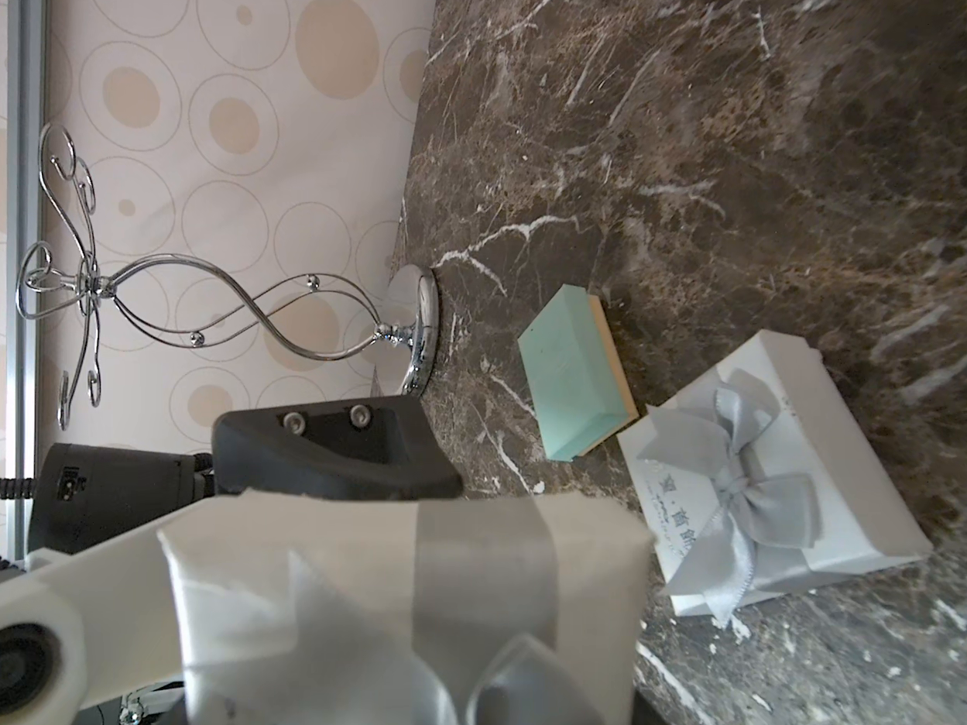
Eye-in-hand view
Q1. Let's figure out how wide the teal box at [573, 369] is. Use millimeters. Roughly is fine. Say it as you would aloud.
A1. Fifty-one millimetres

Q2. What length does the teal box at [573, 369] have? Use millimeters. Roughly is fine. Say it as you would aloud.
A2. Eighty-one millimetres

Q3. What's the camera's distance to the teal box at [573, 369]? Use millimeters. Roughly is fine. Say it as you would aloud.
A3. Two hundred eighty-two millimetres

